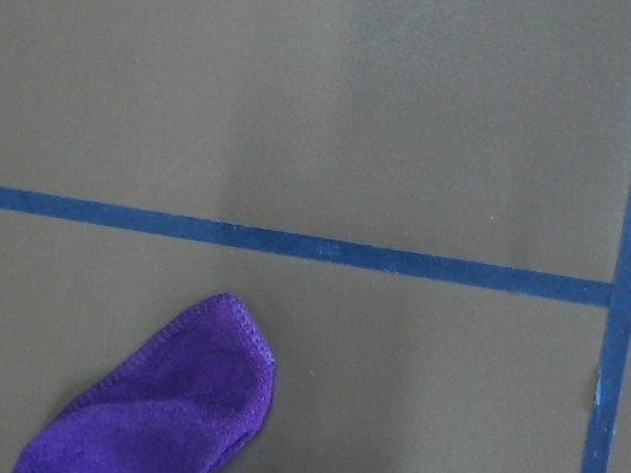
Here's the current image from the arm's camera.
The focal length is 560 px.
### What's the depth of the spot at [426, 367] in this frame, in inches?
9.1 in

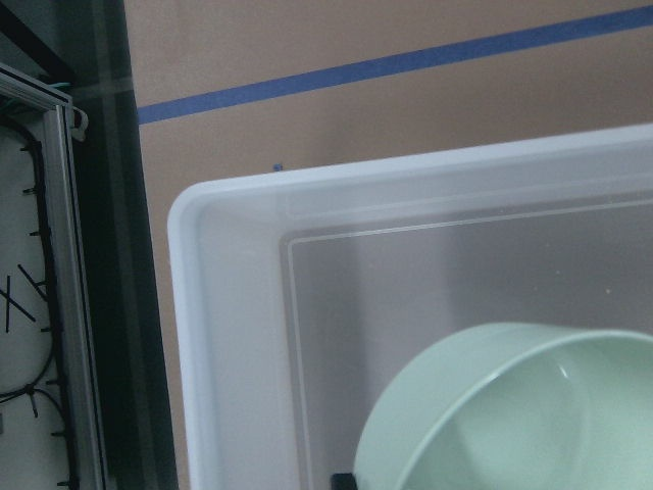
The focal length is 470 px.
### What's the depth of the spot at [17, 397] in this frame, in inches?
43.2 in

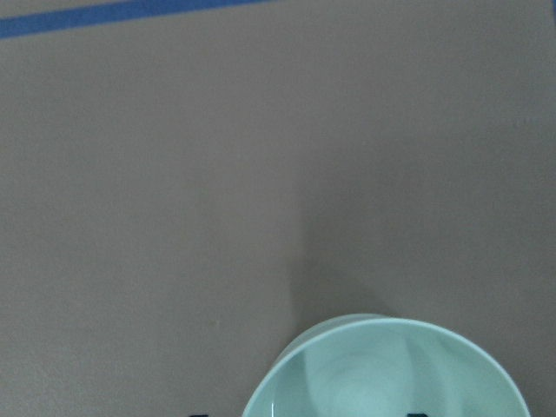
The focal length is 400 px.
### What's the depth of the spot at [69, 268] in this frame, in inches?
7.8 in

